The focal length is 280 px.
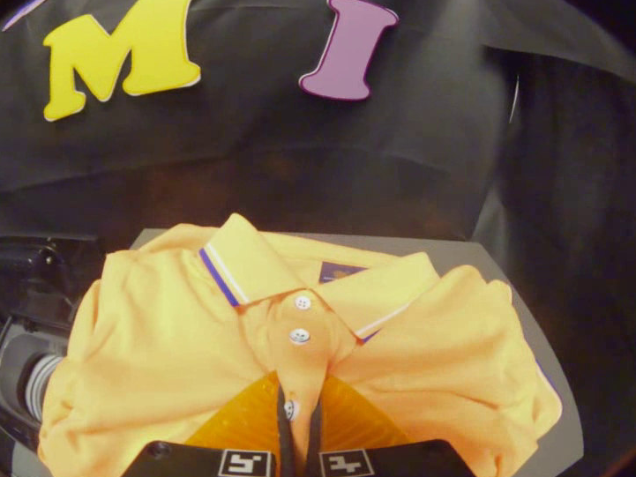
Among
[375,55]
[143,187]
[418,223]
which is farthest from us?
[418,223]

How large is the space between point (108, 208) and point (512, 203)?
2.958ft

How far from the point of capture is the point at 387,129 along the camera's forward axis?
20.64 inches

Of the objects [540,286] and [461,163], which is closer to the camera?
[540,286]

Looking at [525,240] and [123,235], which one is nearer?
[525,240]

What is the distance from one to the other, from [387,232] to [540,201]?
1.231ft

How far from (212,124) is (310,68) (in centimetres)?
21.9

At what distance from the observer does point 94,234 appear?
553 millimetres

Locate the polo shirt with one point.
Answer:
[172, 354]

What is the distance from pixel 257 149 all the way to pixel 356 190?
0.23 m

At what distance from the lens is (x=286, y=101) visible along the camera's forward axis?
0.47 meters

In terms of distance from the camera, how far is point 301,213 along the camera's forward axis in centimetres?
63.3

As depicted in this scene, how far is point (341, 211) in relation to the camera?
0.64 m

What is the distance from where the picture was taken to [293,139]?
0.53 m

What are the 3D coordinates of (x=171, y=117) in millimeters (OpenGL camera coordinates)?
(-269, 269, -437)

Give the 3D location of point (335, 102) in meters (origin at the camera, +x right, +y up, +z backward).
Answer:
(0.037, 0.301, -0.487)

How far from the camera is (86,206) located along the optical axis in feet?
1.64

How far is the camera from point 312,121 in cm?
50.5
